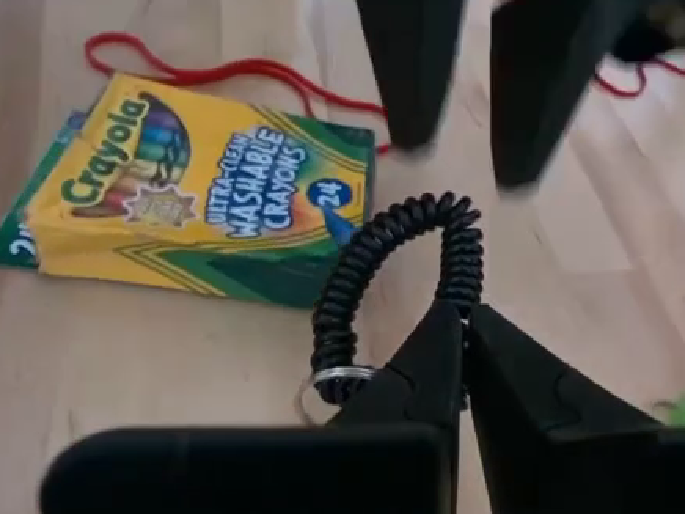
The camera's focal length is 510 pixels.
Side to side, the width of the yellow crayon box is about 9.8 cm.
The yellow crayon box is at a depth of 16.6 cm.
